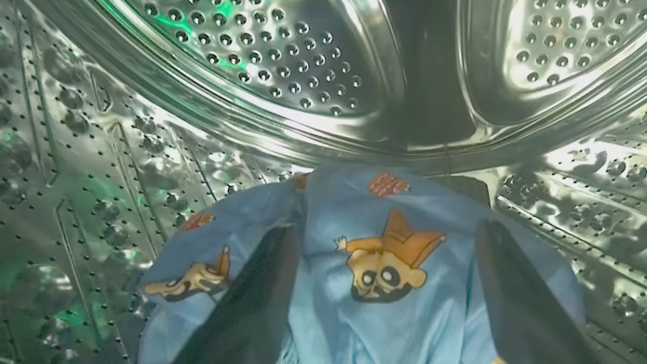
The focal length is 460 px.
1. How far back from the lens is the spot at (634, 147) (centimeters)? Roughly is fine. Say it as you would aloud.
thirty centimetres
2. Estimate the camera's range to the spot at (318, 307). Measure in centimeters. Roughly is fine. Say it as you would aloud.
nineteen centimetres
3. How much distance lies between the spot at (138, 58) and the spot at (221, 155), point to point (centimeters)? Roughly is fine. Say it as you would aloud.
nine centimetres
4. How much more remote from the camera is the spot at (208, 45) than the spot at (424, 347) (centimeters)? Roughly is fine. Say it as you would aloud.
nineteen centimetres
5. How far does the spot at (601, 105) lie from the point of view of this shot (centimeters)? Roughly is fine. Say it as you would aloud.
thirty-two centimetres
